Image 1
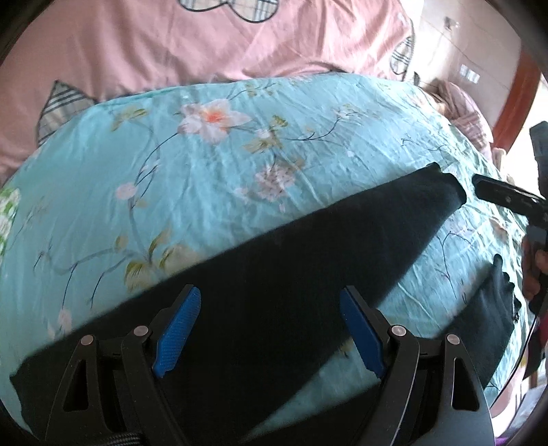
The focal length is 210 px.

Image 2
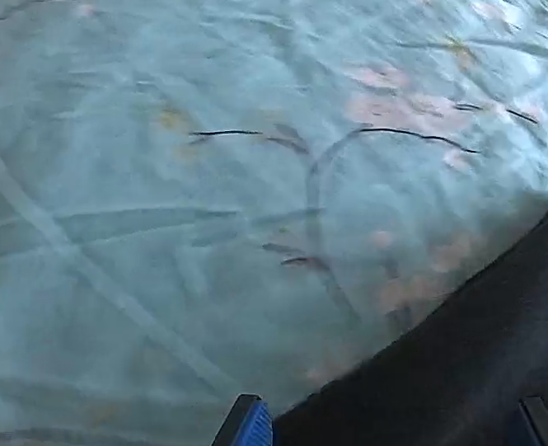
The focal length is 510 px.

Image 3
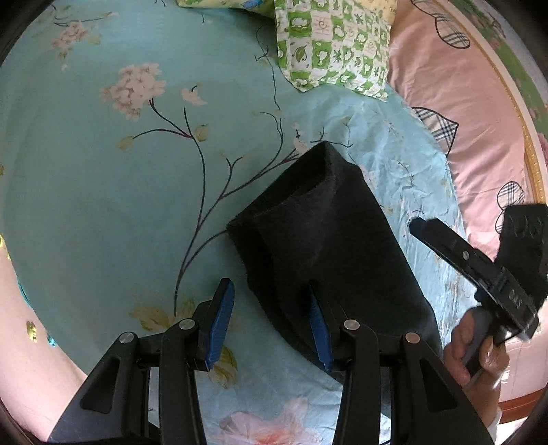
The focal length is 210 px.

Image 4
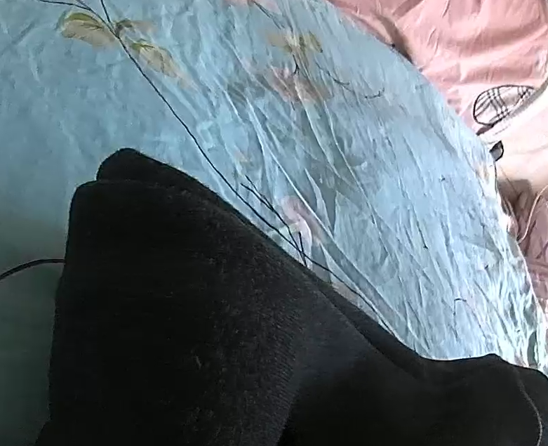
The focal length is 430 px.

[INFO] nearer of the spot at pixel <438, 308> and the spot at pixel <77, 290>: the spot at pixel <77, 290>
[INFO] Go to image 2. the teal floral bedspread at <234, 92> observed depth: 9.1 inches
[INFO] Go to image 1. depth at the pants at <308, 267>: 6.9 inches
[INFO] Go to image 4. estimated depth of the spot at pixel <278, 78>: 13.6 inches
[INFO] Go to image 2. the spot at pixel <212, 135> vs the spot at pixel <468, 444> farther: the spot at pixel <212, 135>
